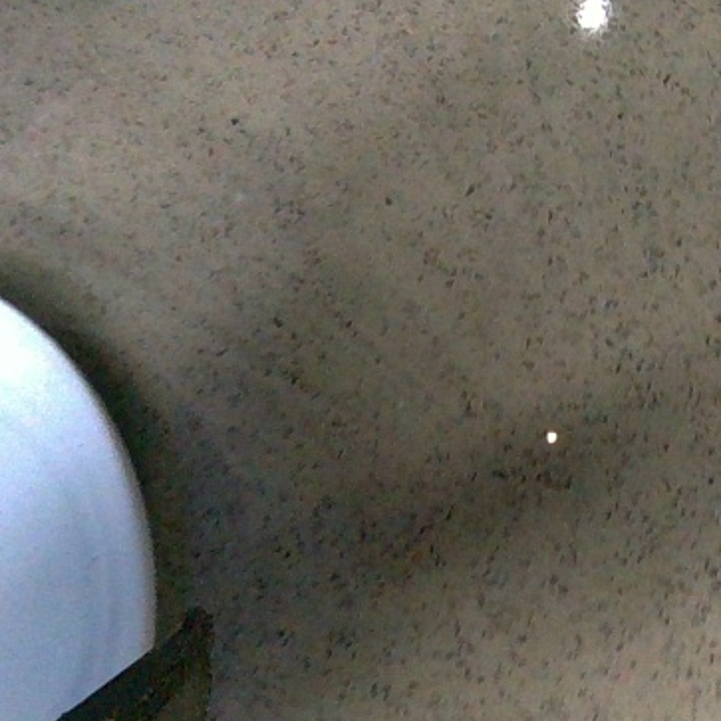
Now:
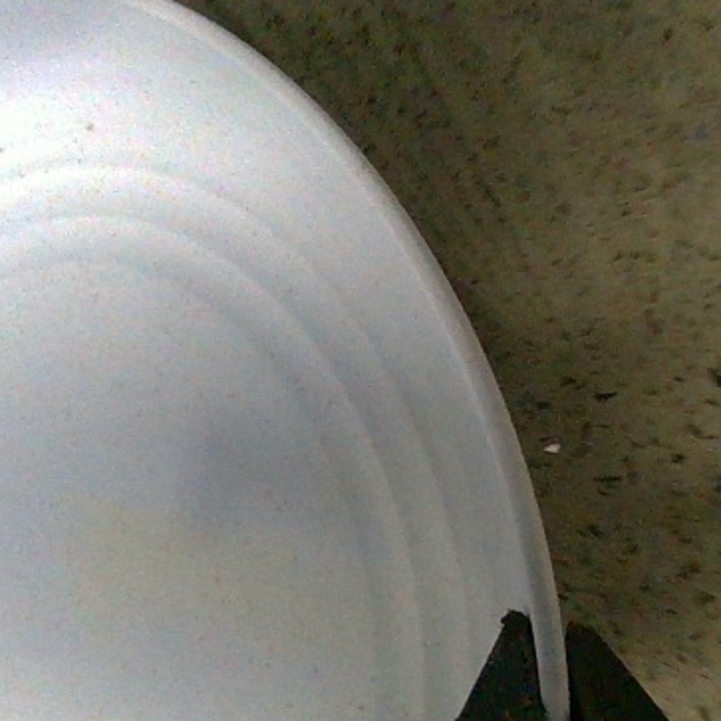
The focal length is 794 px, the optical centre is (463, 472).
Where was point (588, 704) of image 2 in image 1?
on the gripper
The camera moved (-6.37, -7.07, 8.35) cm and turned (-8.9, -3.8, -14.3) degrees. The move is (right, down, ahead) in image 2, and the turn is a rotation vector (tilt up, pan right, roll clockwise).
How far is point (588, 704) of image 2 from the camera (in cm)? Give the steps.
Same point in image 1: it moves with the camera, so can't triangulate
Depth by eye ≈ 8.2 cm
